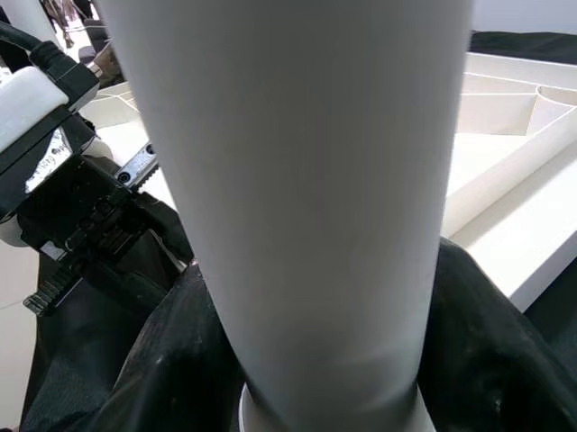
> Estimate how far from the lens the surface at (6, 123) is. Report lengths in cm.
10.0 centimetres
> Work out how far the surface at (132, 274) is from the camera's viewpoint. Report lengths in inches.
6.9 inches
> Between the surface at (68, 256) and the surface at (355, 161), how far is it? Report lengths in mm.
165 millimetres
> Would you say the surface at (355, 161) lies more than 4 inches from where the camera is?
no
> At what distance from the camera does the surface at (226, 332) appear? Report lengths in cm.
6.0 centimetres
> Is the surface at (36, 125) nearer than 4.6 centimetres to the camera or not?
no
